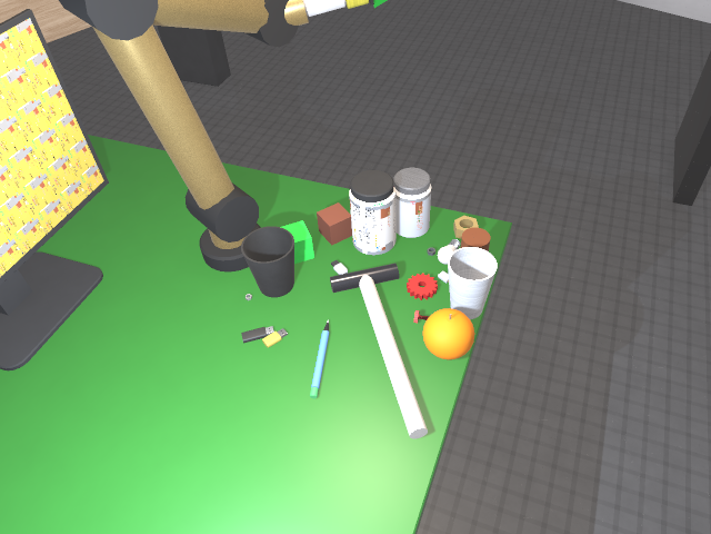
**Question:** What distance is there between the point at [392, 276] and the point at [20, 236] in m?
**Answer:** 0.590 m.

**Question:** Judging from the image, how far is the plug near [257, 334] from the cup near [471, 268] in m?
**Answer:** 0.341 m.

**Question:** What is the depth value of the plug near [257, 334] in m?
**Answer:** 0.874 m.

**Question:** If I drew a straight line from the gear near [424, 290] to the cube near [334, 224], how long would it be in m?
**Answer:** 0.196 m.

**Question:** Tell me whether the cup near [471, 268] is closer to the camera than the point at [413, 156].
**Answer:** Yes.

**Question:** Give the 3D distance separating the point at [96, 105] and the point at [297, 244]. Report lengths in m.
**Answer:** 2.131 m.

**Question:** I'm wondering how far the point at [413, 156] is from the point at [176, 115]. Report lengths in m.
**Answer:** 1.554 m.

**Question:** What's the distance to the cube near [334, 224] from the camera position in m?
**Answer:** 0.985 m.

